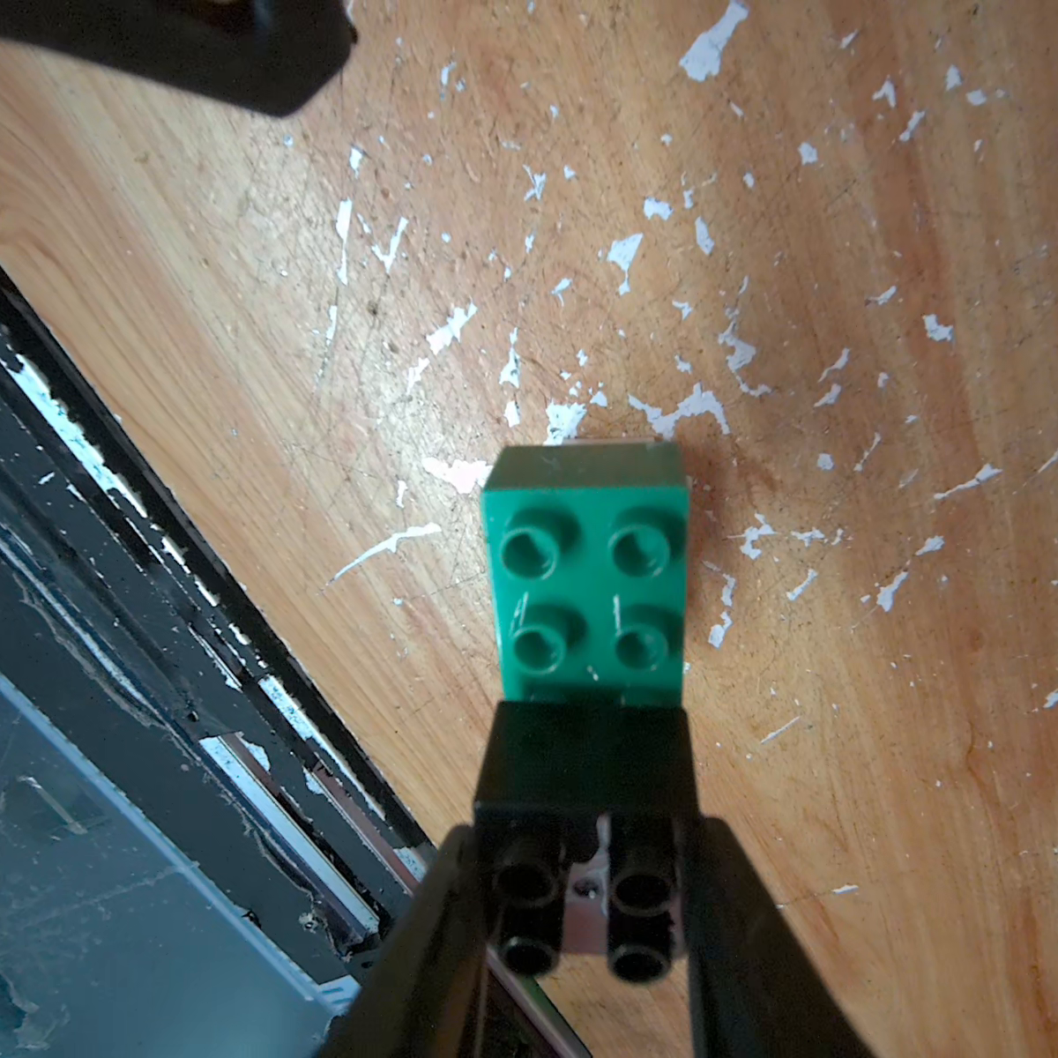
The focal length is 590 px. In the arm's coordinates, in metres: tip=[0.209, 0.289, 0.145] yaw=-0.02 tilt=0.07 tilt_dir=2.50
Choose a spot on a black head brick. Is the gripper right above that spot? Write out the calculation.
Black head brick: at (586, 778)
Spot straight below the gripper: (592, 854)
Offset right in the picture ≈ 0.000 m
Offset up in the picture ≈ 0.018 m
Picture right, in the arm's axes = (cos(yaw), sin(yaw)) = (cos(-0.02), sin(-0.02)) = (1.000, -0.020)
Picture up, in the arm's axes = (-sin(yaw), cos(yaw)) = (0.020, 1.000)
Move = offset right × picture right + offset up × picture up = 0.000 × (1.000, -0.020) + 0.018 × (0.020, 1.000) = (0.000, 0.018) m
Goal = tip + move = (0.209, 0.289) + (0.000, 0.018) = (0.209, 0.307) m
Length of the move = √(0.000² + 0.018²) = 0.018 m
Lined up (within 0.02 m)? 0.018 < 0.02, so yes
